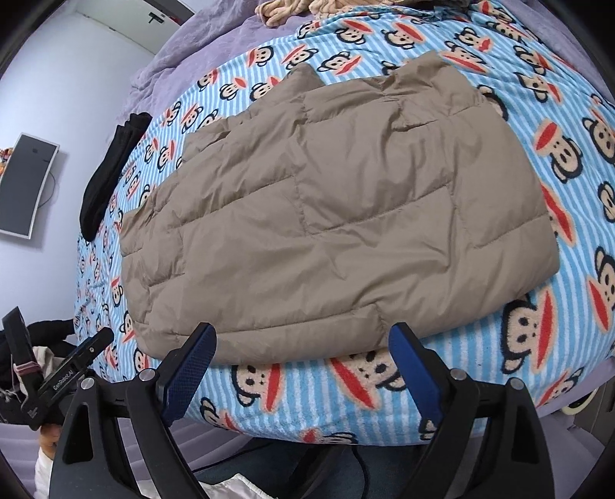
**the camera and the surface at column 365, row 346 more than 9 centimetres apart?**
Yes.

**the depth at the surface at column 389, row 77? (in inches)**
~7.2 inches.

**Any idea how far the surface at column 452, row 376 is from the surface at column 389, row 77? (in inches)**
~10.6 inches.

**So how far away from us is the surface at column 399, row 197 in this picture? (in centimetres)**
~16.5 centimetres.

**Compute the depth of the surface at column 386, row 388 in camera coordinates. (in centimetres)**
~18.0 centimetres.

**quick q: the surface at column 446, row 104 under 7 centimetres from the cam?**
No.

